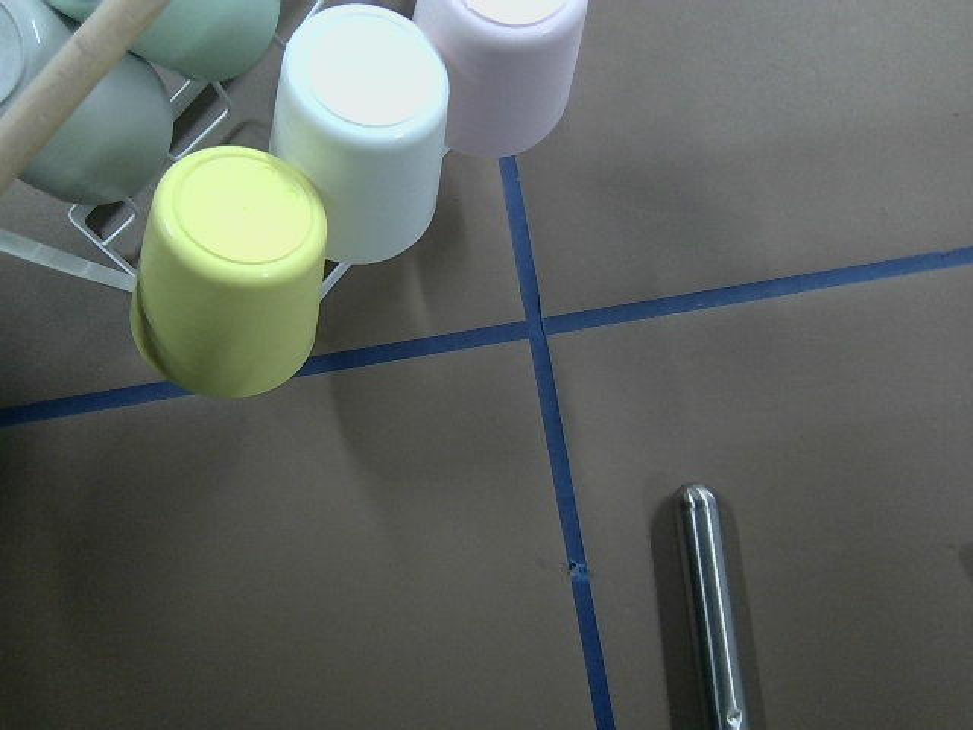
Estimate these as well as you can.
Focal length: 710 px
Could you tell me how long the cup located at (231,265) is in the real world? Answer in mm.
97 millimeters

